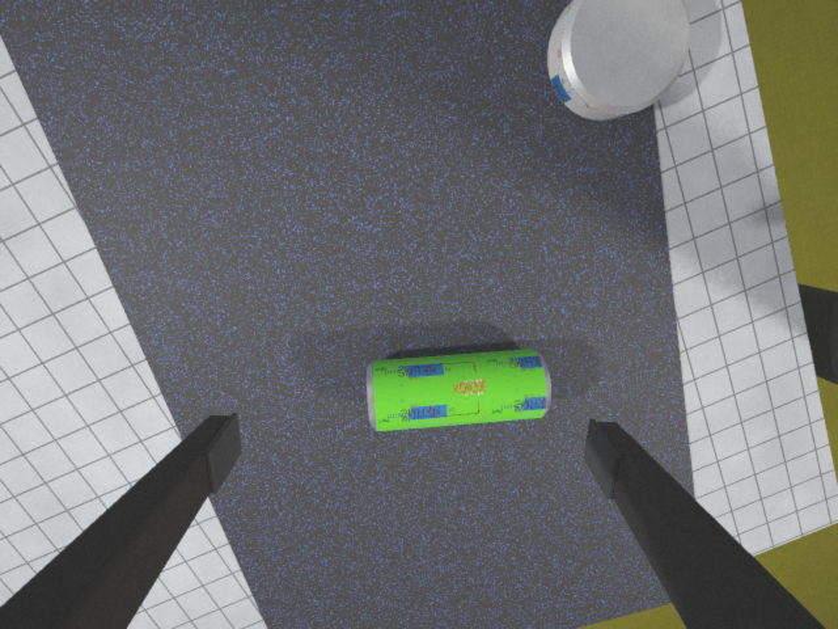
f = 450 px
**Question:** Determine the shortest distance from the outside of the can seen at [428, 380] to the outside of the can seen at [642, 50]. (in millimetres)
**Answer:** 172 millimetres

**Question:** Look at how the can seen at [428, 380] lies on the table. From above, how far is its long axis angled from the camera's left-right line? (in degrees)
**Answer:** 3°

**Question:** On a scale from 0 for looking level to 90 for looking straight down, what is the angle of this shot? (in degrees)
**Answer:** 75°

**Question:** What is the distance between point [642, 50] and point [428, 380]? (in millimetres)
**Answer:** 258 millimetres

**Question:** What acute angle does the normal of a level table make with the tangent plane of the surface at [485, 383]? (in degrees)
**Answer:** 59°

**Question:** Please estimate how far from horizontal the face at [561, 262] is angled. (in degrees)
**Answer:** 0°

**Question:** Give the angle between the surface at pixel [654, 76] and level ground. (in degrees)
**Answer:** 0°

